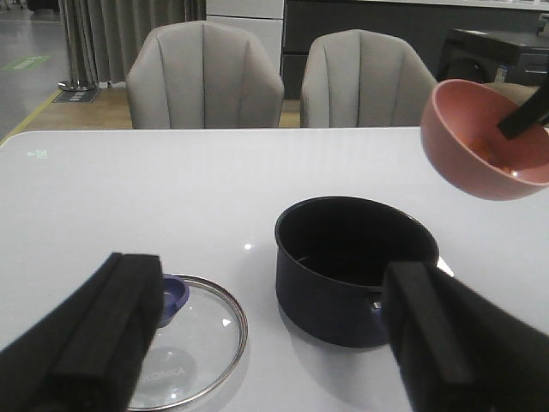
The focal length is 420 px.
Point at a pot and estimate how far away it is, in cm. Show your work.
Pixel: (352, 266)
Edge pixels: (302, 329), (381, 203)
Size in pixels = √((381 − 302)² + (329 − 203)²) = 149 px
Physical size ≈ 17.2 cm
Depth = focal length × physical size / size in pixels = 420 × 17.2 / 149 = 48.5 cm
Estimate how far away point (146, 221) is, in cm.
60.3
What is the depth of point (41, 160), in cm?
75.4
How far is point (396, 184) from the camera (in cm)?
75.3
